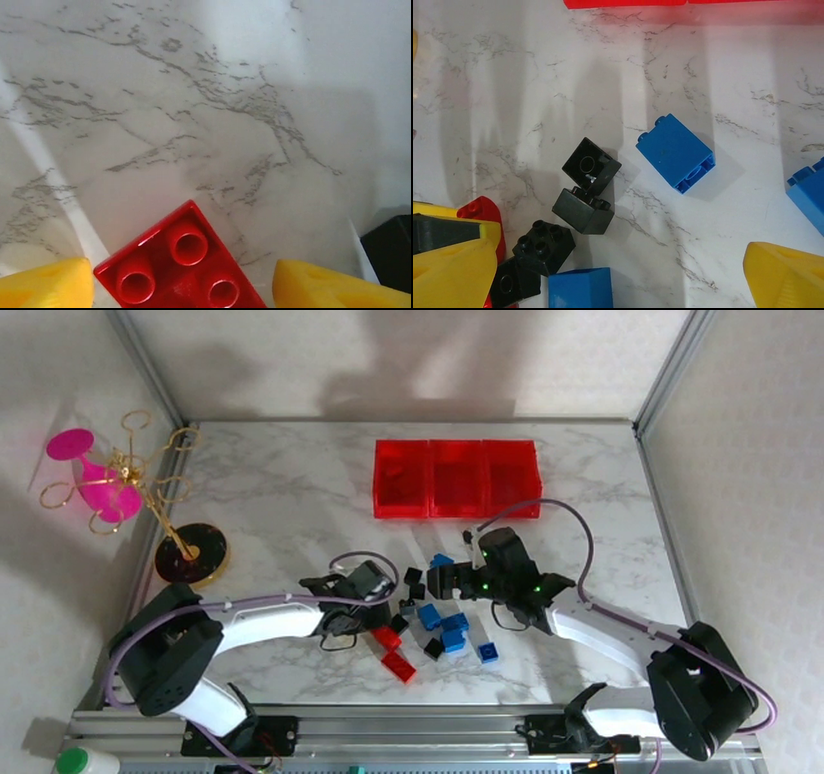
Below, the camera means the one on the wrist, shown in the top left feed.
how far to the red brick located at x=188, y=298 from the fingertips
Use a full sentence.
Right now, the red brick located at x=188, y=298 is 1.6 cm from the gripper tips.
